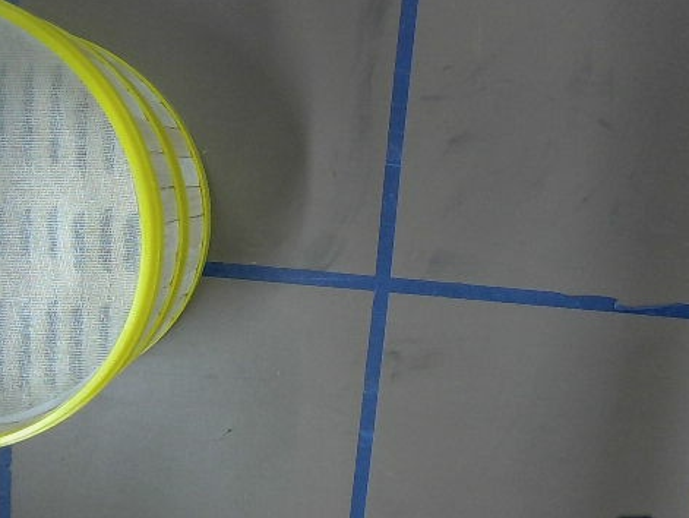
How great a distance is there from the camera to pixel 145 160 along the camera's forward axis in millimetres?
312

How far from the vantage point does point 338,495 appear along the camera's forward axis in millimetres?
463

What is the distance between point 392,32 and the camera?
0.419 m

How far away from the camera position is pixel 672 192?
0.430 metres

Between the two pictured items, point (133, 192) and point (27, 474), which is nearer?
point (133, 192)

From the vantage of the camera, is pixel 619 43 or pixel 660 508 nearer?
pixel 619 43

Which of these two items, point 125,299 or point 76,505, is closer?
point 125,299

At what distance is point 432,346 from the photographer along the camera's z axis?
44.7cm

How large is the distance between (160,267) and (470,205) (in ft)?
0.671

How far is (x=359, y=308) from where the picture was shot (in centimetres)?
44.4

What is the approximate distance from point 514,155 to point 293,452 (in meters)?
0.246

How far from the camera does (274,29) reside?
0.420m

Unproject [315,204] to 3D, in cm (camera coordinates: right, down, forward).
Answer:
(-1.9, -3.5, 43.5)

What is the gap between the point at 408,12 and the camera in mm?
417

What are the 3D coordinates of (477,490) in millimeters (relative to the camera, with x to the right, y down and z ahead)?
(92, 160, 461)

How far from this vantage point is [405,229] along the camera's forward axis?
436 mm

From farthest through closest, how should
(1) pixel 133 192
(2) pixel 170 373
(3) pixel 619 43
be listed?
(2) pixel 170 373 > (3) pixel 619 43 > (1) pixel 133 192

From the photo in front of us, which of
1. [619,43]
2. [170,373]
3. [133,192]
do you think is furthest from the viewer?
[170,373]

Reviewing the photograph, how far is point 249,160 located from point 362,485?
0.232 metres

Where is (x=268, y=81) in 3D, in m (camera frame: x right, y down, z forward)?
(-0.047, -0.110, 0.425)

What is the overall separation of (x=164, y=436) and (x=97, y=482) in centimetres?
5.8

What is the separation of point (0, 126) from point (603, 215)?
35.3cm

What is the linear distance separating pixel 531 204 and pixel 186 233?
216 mm
